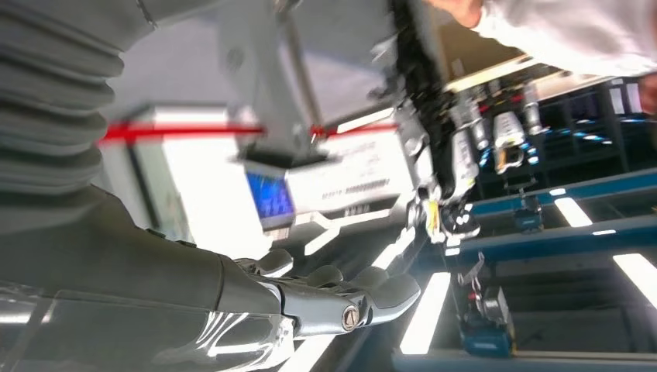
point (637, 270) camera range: 8 feet
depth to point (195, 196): 10 feet
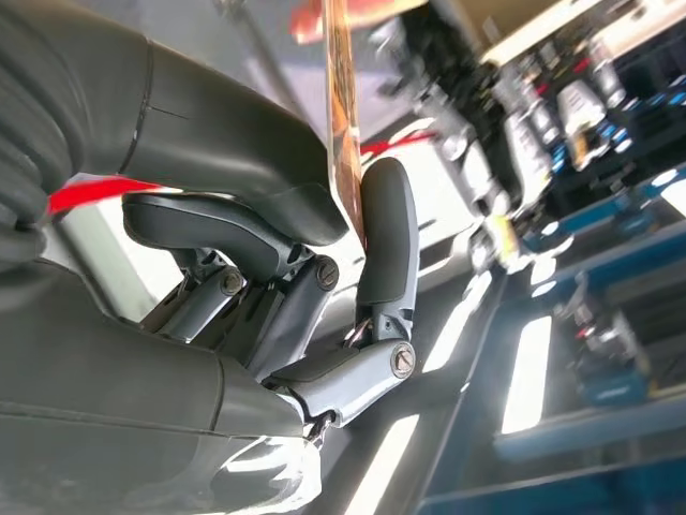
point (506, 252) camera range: 7 feet
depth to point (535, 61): 13 feet
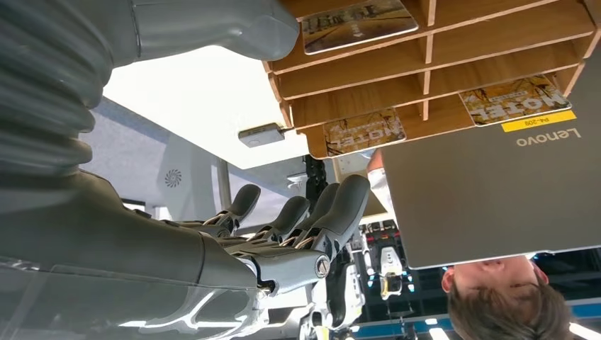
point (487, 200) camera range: 1 foot
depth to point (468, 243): 1 foot
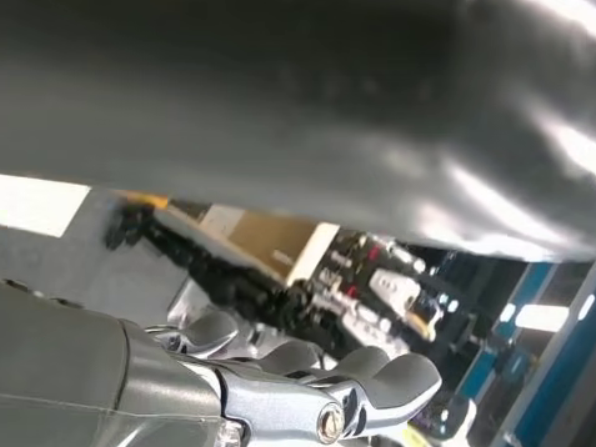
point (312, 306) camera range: 8 feet
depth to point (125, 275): 10 feet
